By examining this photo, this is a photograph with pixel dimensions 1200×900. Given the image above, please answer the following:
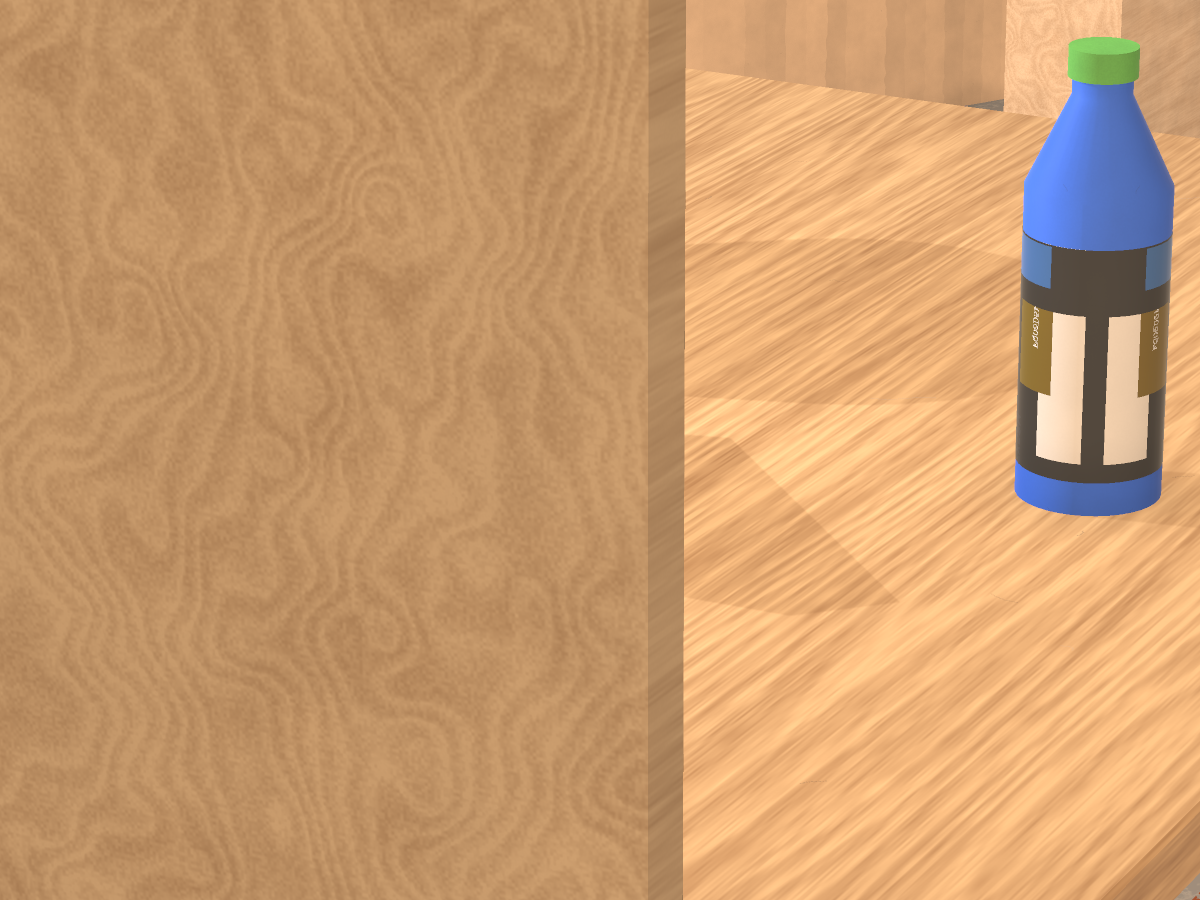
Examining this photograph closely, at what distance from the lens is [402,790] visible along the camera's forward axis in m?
1.17

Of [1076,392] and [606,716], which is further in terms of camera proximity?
[1076,392]

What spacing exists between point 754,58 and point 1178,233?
3284 millimetres

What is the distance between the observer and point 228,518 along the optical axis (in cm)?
117.3

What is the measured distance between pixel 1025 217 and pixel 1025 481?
11.7cm

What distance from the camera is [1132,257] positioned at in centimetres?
181.0

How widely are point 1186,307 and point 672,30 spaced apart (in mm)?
1081

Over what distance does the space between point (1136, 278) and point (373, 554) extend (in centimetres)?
72.8

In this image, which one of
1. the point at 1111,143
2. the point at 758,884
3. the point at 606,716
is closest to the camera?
the point at 606,716

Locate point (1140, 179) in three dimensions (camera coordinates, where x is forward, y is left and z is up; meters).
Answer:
(1.805, -0.227, 0.114)

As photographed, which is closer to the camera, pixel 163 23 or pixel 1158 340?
pixel 163 23

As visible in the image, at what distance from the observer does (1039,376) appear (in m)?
1.84

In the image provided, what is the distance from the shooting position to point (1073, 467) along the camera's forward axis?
1.84m

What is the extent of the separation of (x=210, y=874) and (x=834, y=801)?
1.337 feet

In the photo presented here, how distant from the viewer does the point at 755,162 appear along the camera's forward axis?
2.37 m

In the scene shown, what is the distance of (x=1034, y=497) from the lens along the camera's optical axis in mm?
1858

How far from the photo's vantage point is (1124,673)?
66.32 inches

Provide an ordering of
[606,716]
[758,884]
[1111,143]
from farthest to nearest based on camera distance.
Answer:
[1111,143]
[758,884]
[606,716]

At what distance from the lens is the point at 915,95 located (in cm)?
565.1

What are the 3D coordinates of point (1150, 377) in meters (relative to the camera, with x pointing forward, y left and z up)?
(1.836, -0.235, 0.031)

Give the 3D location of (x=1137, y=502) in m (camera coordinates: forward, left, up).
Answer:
(1.852, -0.232, -0.023)

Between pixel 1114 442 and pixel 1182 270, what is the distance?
359 mm

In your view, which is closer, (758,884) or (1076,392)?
(758,884)
